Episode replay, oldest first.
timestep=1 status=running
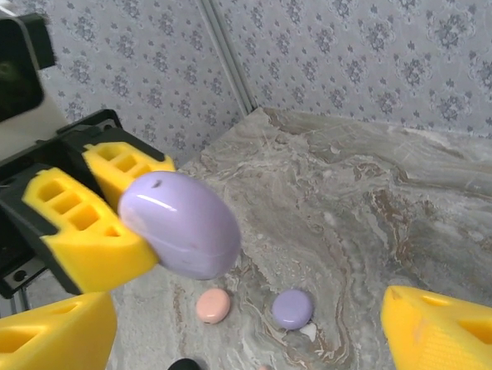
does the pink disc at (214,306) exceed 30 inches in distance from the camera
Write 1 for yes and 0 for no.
0

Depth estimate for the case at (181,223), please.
Roughly 4.2 inches.

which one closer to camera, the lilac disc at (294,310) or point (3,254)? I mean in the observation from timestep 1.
It looks like point (3,254) is nearer.

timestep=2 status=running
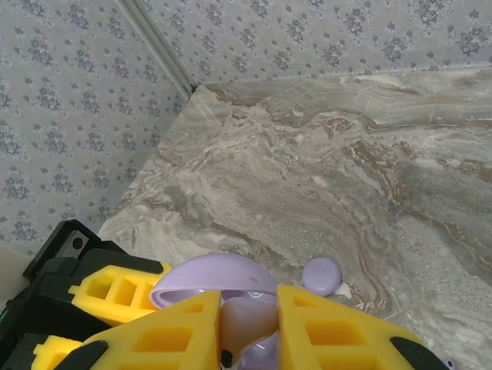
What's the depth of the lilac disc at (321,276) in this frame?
Somewhere near 16.2 inches.

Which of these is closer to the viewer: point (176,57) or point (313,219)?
Point (313,219) is in front.

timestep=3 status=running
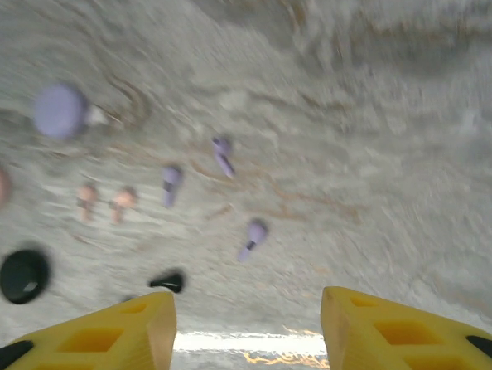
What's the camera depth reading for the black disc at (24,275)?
It's 11.3 inches away.

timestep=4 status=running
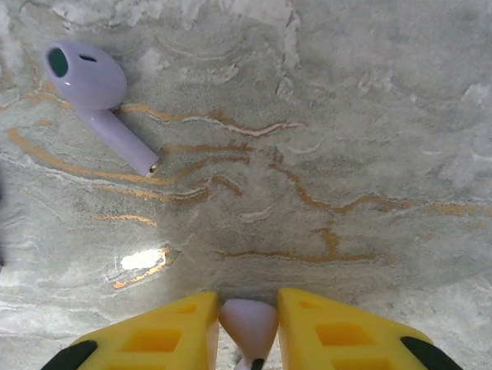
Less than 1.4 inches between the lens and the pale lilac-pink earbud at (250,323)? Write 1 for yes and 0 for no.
0

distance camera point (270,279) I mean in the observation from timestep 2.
The camera is 4.4 inches from point (270,279).

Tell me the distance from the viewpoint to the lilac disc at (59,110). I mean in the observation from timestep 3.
It's about 11.1 inches away.

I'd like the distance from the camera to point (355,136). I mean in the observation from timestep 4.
I'd estimate 3.0 inches.

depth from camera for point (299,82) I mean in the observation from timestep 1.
Approximately 30.4 inches.

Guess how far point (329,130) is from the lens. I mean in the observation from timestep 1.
It's roughly 27.3 inches from the lens.

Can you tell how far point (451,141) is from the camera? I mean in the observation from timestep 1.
It's roughly 21.0 inches from the lens.

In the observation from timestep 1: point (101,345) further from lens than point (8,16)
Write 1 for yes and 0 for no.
0

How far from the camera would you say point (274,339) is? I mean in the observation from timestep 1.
15.4 inches or so.

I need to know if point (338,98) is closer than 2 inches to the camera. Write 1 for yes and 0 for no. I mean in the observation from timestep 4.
0

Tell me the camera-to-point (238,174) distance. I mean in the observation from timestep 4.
It's about 3.2 inches away.

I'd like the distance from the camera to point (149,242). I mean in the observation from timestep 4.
3.5 inches.

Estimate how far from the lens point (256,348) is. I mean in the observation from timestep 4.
It's 3.4 inches away.

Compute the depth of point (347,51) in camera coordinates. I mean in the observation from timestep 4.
I'd say 2.8 inches.

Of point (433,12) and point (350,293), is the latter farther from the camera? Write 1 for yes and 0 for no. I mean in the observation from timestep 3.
0

